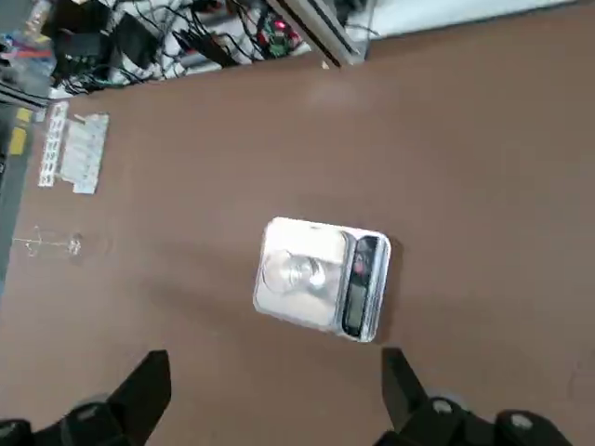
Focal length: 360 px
* **sensor-to-surface at (116,24) distance (cm):** 102.0
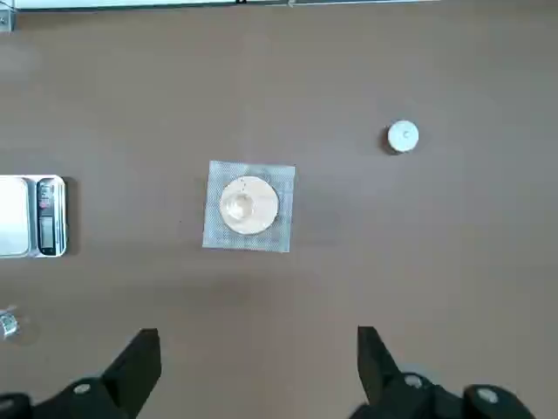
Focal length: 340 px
* **sensor-to-surface at (159,133) distance (cm):** 61.2
